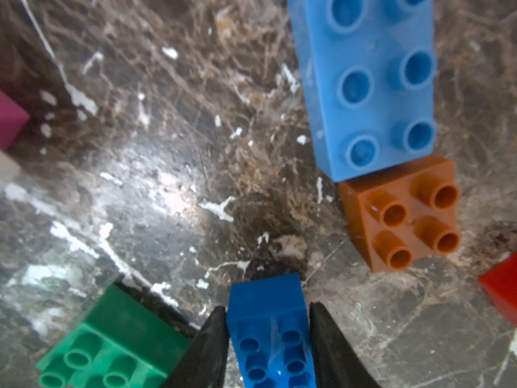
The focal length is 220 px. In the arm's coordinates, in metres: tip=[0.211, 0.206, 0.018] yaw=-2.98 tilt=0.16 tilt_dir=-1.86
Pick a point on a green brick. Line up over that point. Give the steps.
Green brick: pixel (122, 349)
Where the gripper would land: (270, 318)
Offset right in the image ≈ -0.059 m
Offset up in the image ≈ -0.003 m
Image right, in the arm's axes = (cos(yaw), sin(yaw)) = (cos(-2.98), sin(-2.98)) = (-0.987, -0.161)
Image up, in the arm's axes = (-sin(yaw), cos(yaw)) = (0.161, -0.987)
Move = offset right × image right + offset up × image up = -0.059 × (-0.987, -0.161) + (-0.003) × (0.161, -0.987) = (0.058, 0.012) m
New position = tip + move = (0.211, 0.206) + (0.058, 0.012) = (0.269, 0.218) m
Length of the move = √(0.058² + 0.012²) = 0.059 m
Lined up before the move (within 0.02 m)? 0.059 ≥ 0.02, so no
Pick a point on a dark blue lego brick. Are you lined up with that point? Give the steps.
Dark blue lego brick: pixel (266, 314)
Where the gripper would land: (270, 318)
Offset right in the image ≈ -0.002 m
Offset up in the image ≈ 0.011 m
Image right, in the arm's axes = (cos(yaw), sin(yaw)) = (cos(-2.98), sin(-2.98)) = (-0.987, -0.161)
Image up, in the arm's axes = (-sin(yaw), cos(yaw)) = (0.161, -0.987)
Move = offset right × image right + offset up × image up = -0.002 × (-0.987, -0.161) + 0.011 × (0.161, -0.987) = (0.004, -0.011) m
New position = tip + move = (0.211, 0.206) + (0.004, -0.011) = (0.215, 0.195) m
Length of the move = √(0.004² + (-0.011)²) = 0.012 m
Lined up (within 0.02 m)? 0.012 < 0.02, so yes
